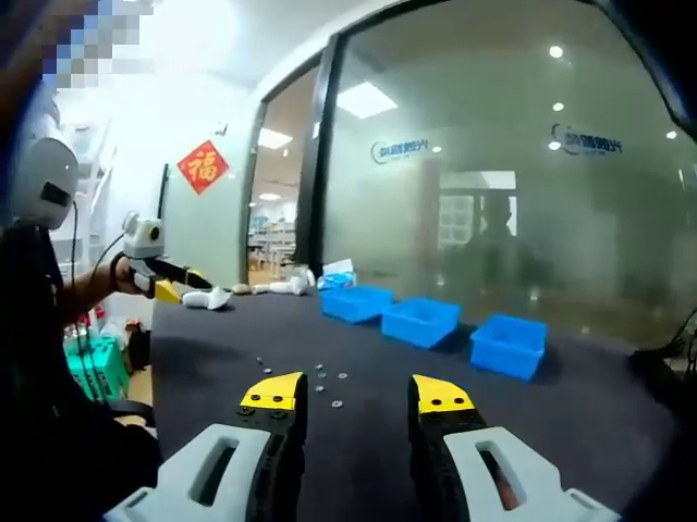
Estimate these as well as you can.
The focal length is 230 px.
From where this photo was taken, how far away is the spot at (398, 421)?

Its depth is about 20.0 cm.

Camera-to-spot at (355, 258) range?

90.2 cm from the camera.

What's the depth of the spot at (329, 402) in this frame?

Around 22.8 cm.

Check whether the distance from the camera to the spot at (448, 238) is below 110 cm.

yes

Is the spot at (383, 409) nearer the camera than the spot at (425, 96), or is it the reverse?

The spot at (383, 409) sits closer.

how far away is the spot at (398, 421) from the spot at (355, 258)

~73.2 cm

